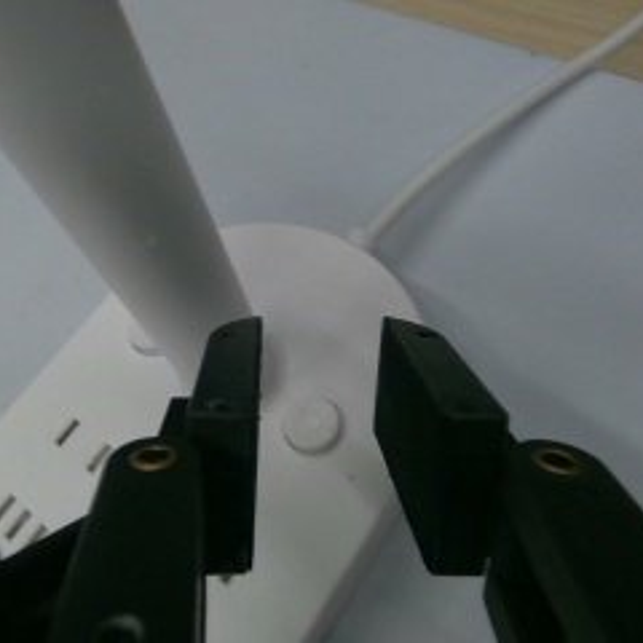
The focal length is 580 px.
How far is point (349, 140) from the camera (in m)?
0.224
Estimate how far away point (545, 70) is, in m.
0.220
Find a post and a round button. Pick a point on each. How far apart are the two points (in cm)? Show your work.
Post: at (97, 172), depth ≈ 7.7 cm
Round button: at (312, 424), depth ≈ 13.8 cm
Offset in the image plane ≈ 5.5 cm
Depth offset = 13.8 - 7.7 = 6.1 cm
Total distance = √(offset in the image plane² + depth offset²) = √(5.5² + 6.1²) = 8.2 cm
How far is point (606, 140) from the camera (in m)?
0.199
